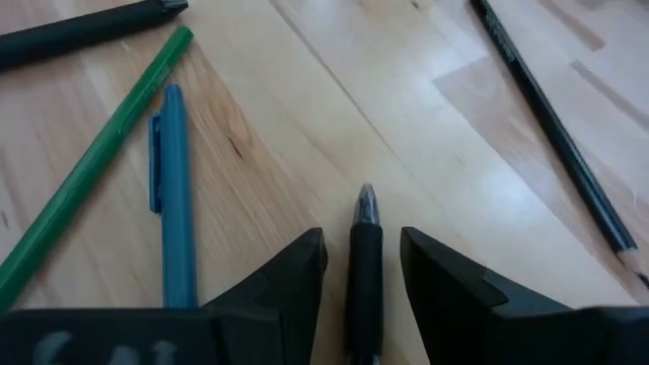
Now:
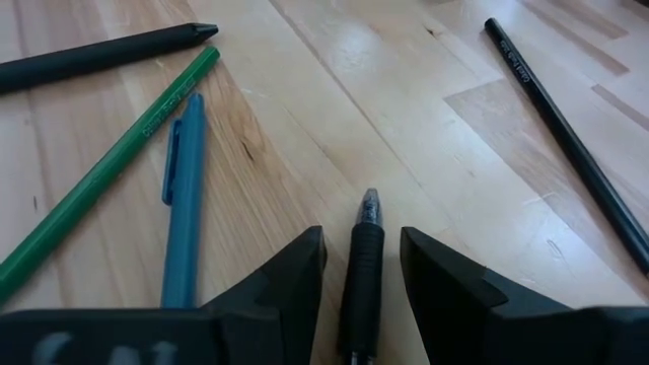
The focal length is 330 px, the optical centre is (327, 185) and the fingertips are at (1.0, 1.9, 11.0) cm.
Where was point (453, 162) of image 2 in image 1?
[443, 149]
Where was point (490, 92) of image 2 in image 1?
[476, 72]
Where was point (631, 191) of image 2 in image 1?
[605, 171]
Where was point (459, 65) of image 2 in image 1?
[445, 42]
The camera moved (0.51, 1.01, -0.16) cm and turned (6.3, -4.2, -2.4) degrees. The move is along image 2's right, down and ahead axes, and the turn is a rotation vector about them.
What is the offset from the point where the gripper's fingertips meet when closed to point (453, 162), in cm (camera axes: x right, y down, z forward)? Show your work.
Match in image 1: (443, 149)
Lens distortion: small
Corrected for the turn = (443, 149) rotated by (-6.3, 4.2, 2.4) degrees = (471, 190)
Parallax in y = 190 - 162 = 28 px
Pixels from centre = 190 - 185 = 5 px
Depth = (focal length * move down - pixels from centre * move ahead) / parallax = (330 * 1.01 - 5 * (-0.16)) / 28 = (333.3 - (-0.8)) / 28 = 334.1 / 28 = 11.9 cm
Right of the camera = (x - centre x) * depth / focal length = (453 - 327) * 11.9 / 330 = 4.5 cm
Down from the camera = (y - centre y) * depth / focal length = (162 - 185) * 11.9 / 330 = -0.8 cm
Offset = (right, down, depth) - fingertips = (4.5, -0.8, 11.9) - (1.0, 1.9, 11.0) = (3.5, -2.7, 0.9) cm
Between the fingers? no
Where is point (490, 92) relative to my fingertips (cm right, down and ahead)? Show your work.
Match in image 1: (476, 72)
Lens distortion: small
Corrected for the turn = (476, 72) rotated by (-6.3, 4.2, 2.4) degrees = (505, 115)
Parallax in y = 115 - 92 = 23 px
Pixels from centre = 115 - 185 = -70 px
Depth = (focal length * move down - pixels from centre * move ahead) / parallax = (330 * 1.01 - (-70) * (-0.16)) / 23 = (333.3 - 11.2) / 23 = 322.1 / 23 = 14.0 cm
Right of the camera = (x - centre x) * depth / focal length = (490 - 327) * 14.0 / 330 = 6.9 cm
Down from the camera = (y - centre y) * depth / focal length = (92 - 185) * 14.0 / 330 = -3.9 cm
Offset = (right, down, depth) - fingertips = (6.9, -3.9, 14.0) - (1.0, 1.9, 11.0) = (5.9, -5.8, 3.0) cm
Between the fingers? no
